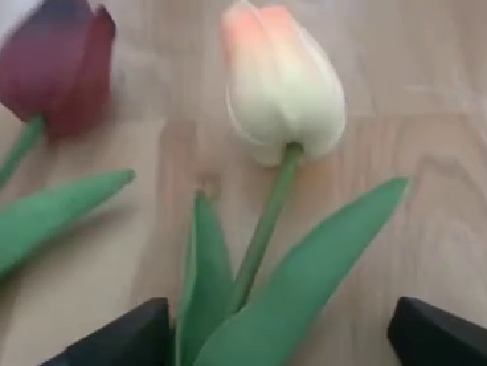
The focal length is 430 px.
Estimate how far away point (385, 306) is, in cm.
10.9
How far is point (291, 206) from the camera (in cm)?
12.4
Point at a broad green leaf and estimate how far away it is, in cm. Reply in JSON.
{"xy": [248, 350], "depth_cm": 9.8}
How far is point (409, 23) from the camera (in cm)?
15.0
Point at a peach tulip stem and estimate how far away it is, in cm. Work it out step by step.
Position in the image: (283, 184)
Edges: (232, 313), (298, 143)
Size in pixels = √((298 - 232)² + (313 - 143)²) = 182 px
Actual size ≈ 5.1 cm
Distance from the camera = focal length · actual size / size in pixels = 430 · 5.1 / 182 = 12.0 cm
